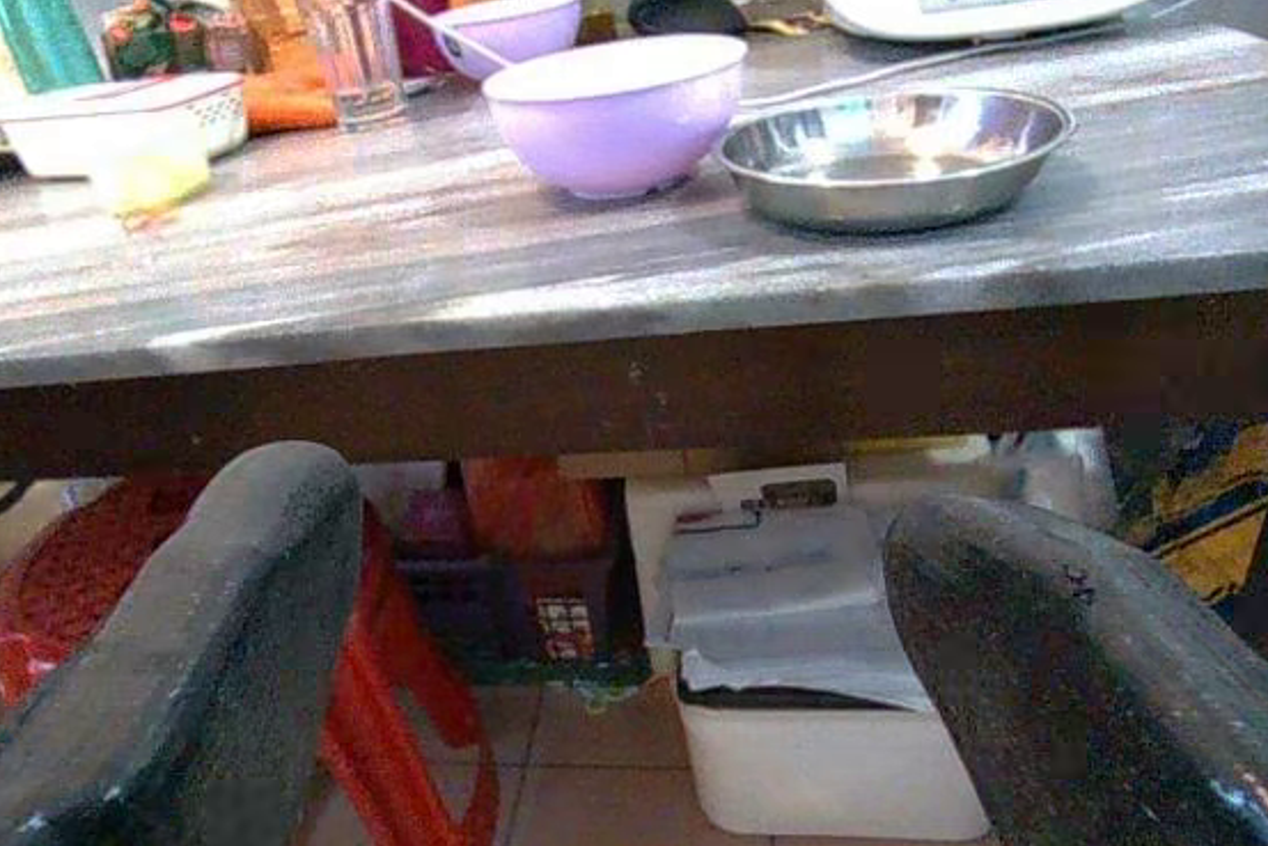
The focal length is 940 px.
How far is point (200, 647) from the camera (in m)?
0.065
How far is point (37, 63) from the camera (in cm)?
90.6
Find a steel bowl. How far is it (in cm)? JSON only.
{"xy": [918, 134], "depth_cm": 47.8}
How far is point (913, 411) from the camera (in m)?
0.435
